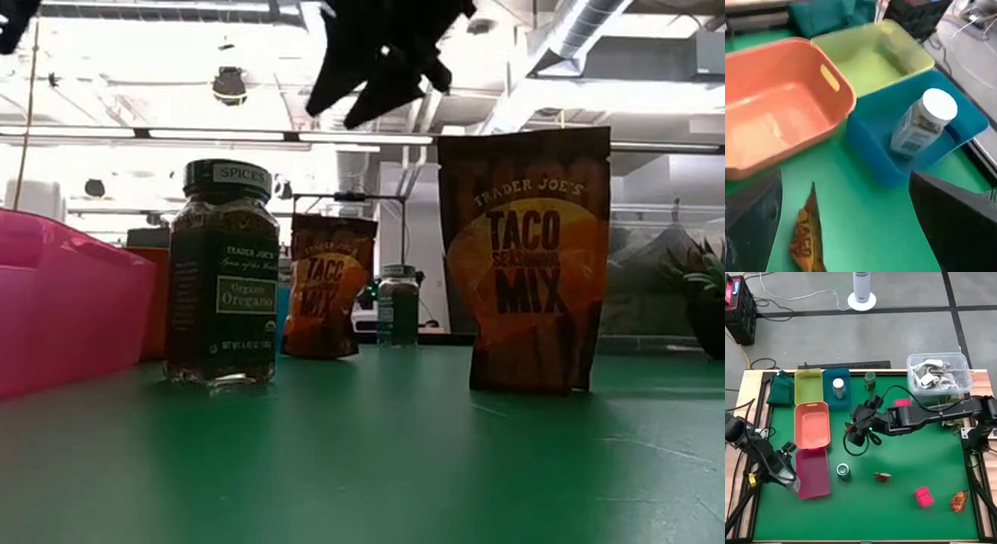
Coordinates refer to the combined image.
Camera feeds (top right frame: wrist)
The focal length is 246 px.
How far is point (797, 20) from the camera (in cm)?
43.5
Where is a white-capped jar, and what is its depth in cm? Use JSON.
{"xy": [924, 123], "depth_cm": 29.6}
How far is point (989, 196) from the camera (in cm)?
30.1
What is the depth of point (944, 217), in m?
0.08
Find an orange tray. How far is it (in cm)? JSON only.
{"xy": [756, 113], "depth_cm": 36.2}
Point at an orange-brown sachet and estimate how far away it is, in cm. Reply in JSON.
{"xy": [806, 236], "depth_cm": 21.9}
